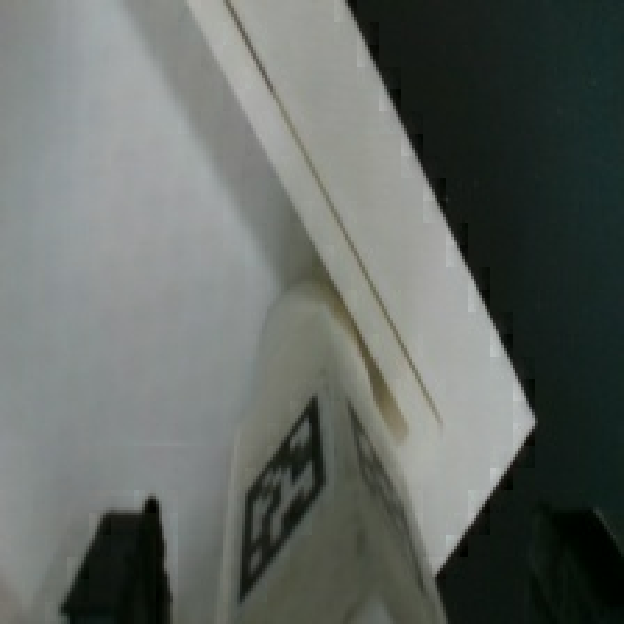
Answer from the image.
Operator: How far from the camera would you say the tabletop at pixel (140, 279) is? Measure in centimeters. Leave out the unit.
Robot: 13.6
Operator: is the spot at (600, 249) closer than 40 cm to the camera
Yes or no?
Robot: yes
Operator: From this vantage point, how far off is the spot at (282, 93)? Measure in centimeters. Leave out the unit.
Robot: 10.5
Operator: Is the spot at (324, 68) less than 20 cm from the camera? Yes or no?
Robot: yes
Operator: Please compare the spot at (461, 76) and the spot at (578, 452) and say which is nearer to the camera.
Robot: spot at (461, 76)
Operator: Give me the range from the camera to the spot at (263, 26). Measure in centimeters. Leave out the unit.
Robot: 10.3
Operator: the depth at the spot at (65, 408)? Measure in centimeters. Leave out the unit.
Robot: 14.0
